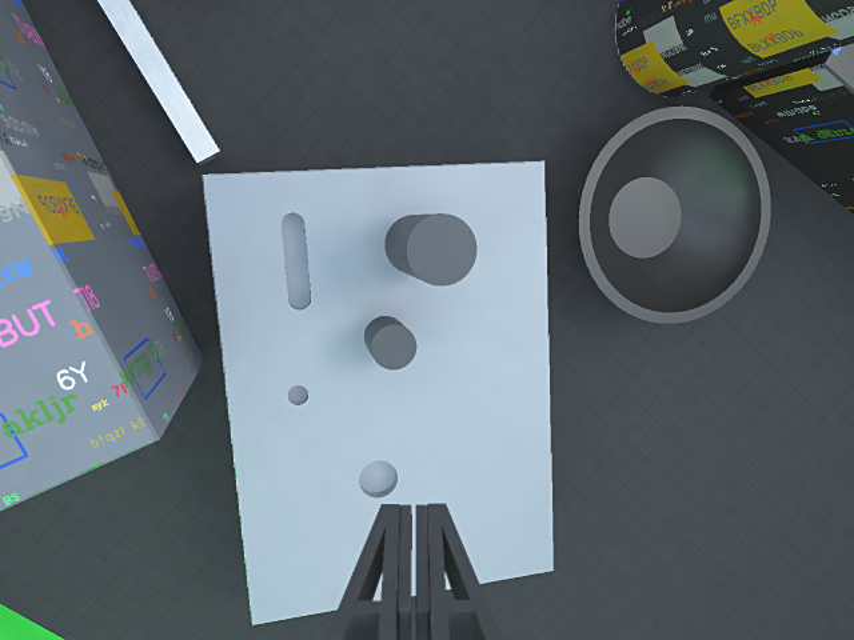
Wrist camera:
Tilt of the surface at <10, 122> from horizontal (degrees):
90
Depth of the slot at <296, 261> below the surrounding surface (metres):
0.005
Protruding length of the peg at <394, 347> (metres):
0.019
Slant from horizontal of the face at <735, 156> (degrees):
66
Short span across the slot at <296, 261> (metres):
0.008
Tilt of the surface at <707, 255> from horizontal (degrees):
45
